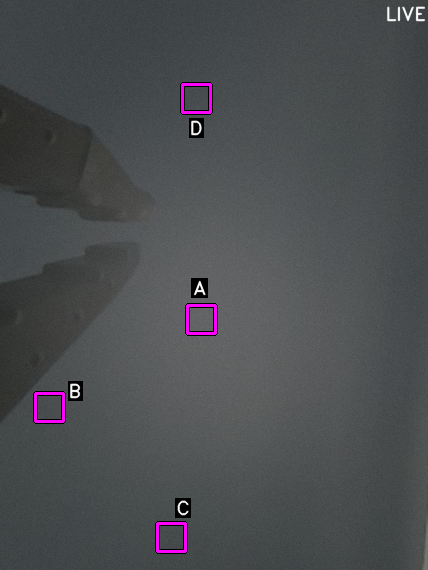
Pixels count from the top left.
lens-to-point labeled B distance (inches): 10.6
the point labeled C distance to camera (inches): 11.7
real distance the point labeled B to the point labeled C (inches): 3.1
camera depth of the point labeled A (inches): 11.5
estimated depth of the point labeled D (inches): 11.0
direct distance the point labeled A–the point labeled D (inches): 3.8
